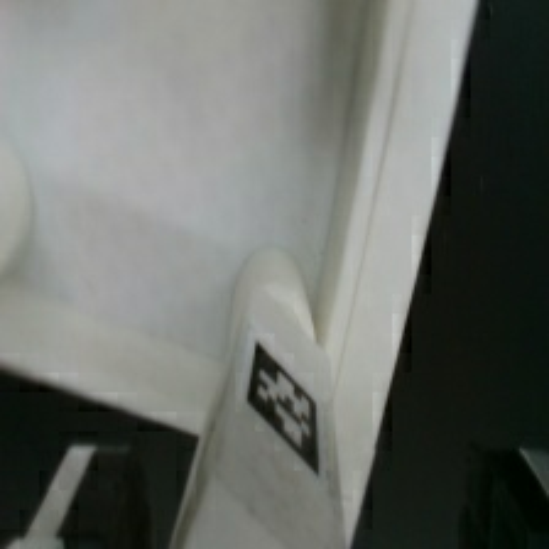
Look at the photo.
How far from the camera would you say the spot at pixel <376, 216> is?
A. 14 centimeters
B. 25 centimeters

A. 14 centimeters

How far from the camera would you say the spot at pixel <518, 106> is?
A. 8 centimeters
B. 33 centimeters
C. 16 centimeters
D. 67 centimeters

C. 16 centimeters

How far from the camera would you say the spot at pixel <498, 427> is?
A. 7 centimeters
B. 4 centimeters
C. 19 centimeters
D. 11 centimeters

C. 19 centimeters

